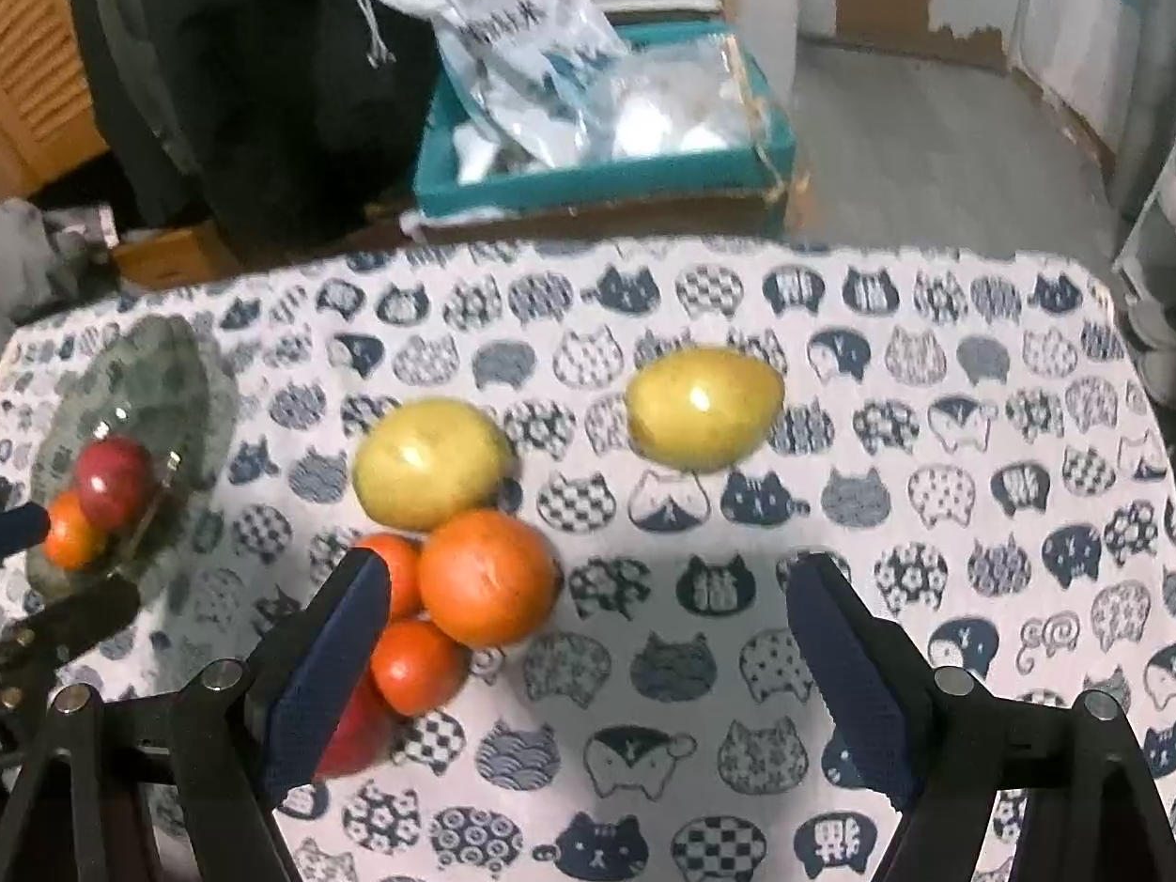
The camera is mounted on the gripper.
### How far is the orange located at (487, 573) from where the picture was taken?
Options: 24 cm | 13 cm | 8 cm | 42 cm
24 cm

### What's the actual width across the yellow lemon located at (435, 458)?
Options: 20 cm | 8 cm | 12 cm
8 cm

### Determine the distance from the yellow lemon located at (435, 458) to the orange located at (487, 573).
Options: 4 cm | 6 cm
6 cm

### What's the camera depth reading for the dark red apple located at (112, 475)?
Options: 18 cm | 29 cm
29 cm

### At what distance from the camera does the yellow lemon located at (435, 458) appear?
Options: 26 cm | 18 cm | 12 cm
26 cm

